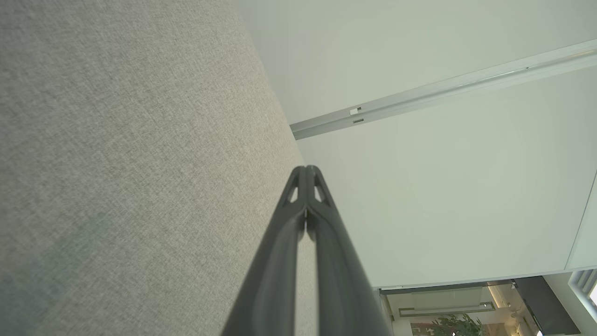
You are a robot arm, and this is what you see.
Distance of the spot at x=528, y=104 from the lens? 585 millimetres
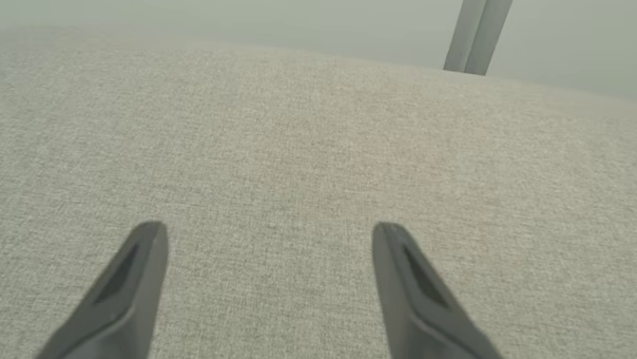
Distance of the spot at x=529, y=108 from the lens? 411 millimetres
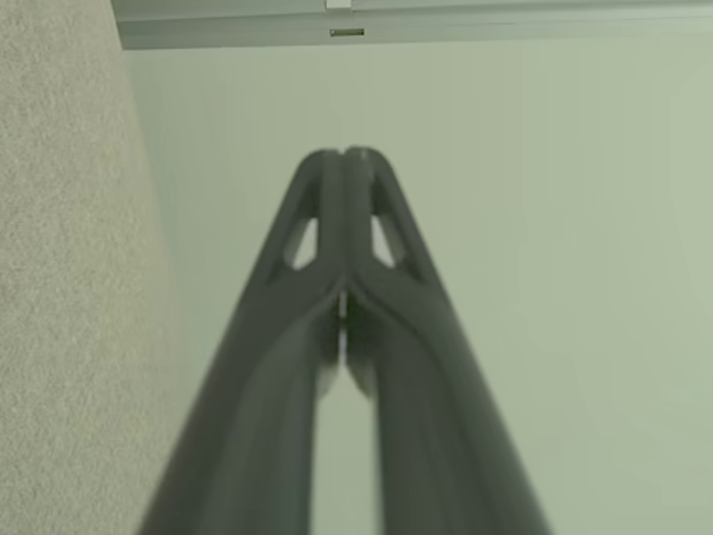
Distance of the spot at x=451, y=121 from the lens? 756 millimetres
